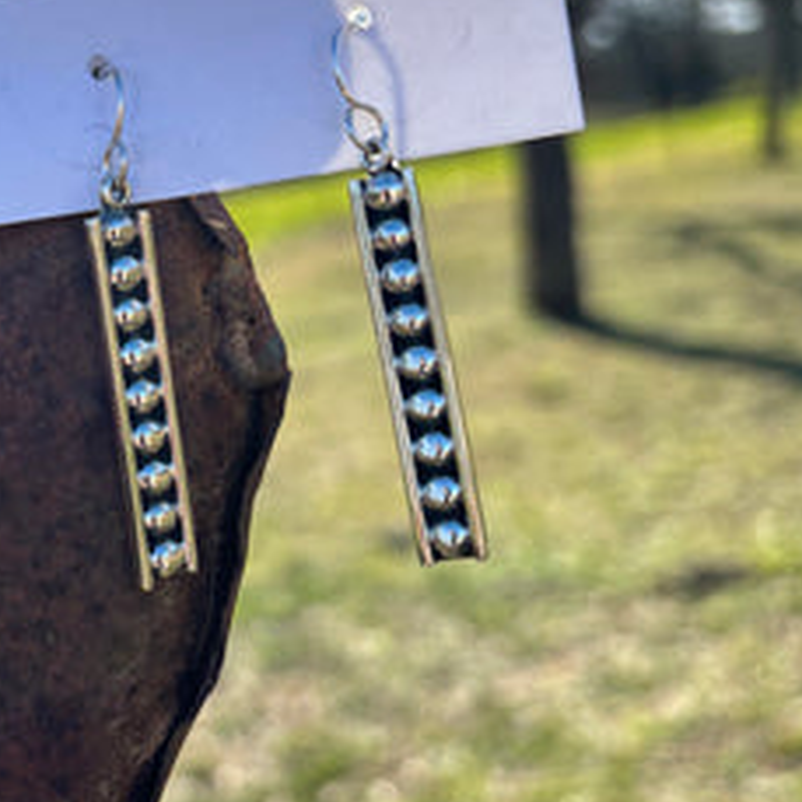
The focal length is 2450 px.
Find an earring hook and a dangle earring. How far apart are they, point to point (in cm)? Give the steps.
Earring hook: at (348, 92), depth ≈ 28.6 cm
Dangle earring: at (408, 334), depth ≈ 28.6 cm
Difference in the image plane ≈ 2.9 cm
Depth difference = 28.6 − 28.6 = 0.0 cm
Total distance = √(difference in the image plane² + depth difference²) = √(2.9² + 0.0²) = 2.9 cm
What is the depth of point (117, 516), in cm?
29.5
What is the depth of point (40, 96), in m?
0.293
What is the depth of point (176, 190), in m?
0.290
